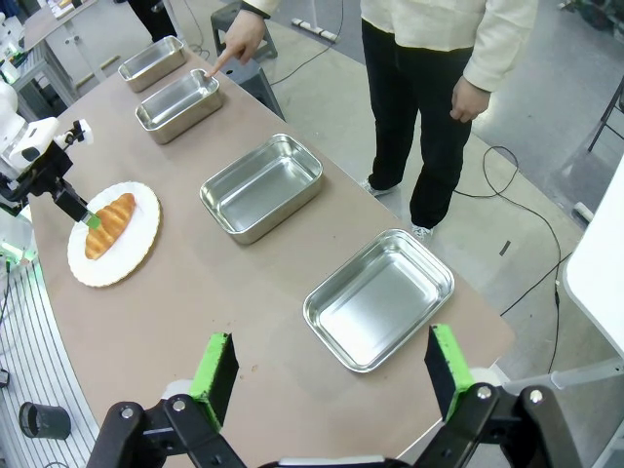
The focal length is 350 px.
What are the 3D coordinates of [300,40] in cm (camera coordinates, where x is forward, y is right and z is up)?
(235.1, -9.0, 150.2)

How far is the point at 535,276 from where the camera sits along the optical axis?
4.421ft

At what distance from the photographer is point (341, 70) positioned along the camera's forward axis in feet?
6.972

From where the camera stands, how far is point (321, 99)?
2.015m

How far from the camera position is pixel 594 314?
43.4cm

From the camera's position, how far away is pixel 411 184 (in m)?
1.618

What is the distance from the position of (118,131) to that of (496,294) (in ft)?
4.859

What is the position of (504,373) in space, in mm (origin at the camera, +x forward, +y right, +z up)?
(1197, 767, -531)

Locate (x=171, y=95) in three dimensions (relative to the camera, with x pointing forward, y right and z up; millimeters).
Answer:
(732, -331, 341)

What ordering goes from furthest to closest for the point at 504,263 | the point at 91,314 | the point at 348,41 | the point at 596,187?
the point at 348,41
the point at 596,187
the point at 504,263
the point at 91,314

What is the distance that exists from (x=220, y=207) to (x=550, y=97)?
7.545ft

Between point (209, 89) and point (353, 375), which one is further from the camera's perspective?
point (209, 89)

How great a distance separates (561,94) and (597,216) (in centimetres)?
200.6

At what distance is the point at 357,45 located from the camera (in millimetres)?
2244

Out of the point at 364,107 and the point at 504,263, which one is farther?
the point at 364,107

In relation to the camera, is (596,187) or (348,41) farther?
(348,41)

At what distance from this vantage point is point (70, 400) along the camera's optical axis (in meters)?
0.617

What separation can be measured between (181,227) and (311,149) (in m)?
0.273

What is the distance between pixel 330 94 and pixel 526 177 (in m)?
1.233

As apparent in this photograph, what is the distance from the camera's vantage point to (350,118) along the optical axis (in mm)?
1910

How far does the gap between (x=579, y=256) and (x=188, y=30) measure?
334.3 cm

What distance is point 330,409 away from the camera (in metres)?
0.435

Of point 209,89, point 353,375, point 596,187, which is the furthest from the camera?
point 596,187
